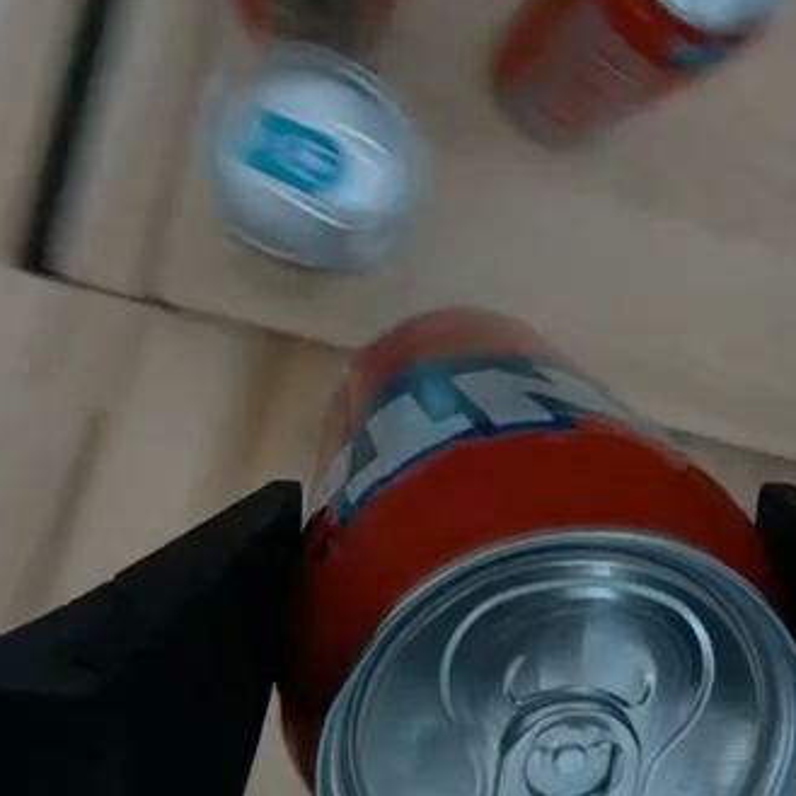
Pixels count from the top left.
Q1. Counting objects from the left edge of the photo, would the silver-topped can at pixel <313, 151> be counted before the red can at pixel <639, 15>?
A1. yes

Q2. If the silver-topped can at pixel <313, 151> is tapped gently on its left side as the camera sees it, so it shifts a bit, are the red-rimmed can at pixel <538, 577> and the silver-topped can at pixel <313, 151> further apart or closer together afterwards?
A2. closer together

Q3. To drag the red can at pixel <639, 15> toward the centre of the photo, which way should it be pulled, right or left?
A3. left

